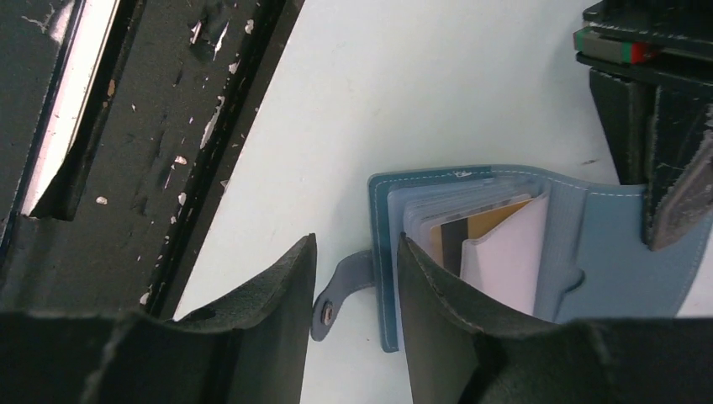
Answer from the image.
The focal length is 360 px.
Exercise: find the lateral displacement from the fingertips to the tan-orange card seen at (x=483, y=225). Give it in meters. 0.058 meters right
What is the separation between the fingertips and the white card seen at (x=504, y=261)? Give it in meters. Around 0.074 meters
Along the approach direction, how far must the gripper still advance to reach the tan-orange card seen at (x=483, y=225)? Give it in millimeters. Around 14 millimeters
